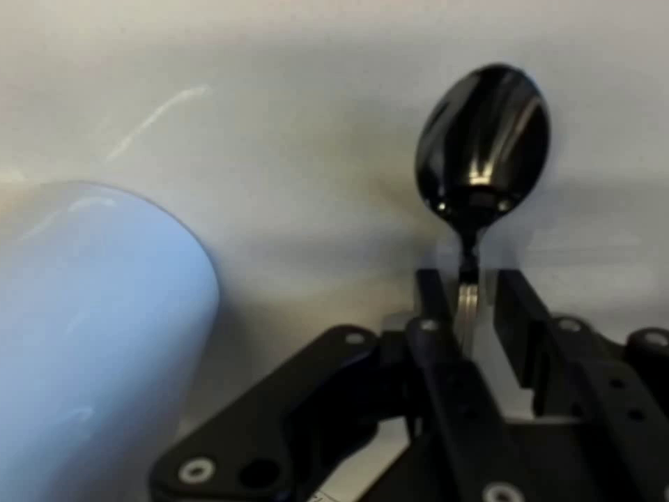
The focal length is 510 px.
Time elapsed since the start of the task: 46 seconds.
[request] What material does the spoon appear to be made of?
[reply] The spoon appears to be made of shiny metal.
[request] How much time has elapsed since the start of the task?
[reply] A total of 46 seconds has elapsed since the start of the task.
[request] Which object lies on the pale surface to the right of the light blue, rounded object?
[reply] A spoon
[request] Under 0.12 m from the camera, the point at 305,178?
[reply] nope
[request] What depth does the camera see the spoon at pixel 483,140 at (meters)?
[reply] 0.131
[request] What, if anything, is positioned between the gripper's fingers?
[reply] The handle of a spoon
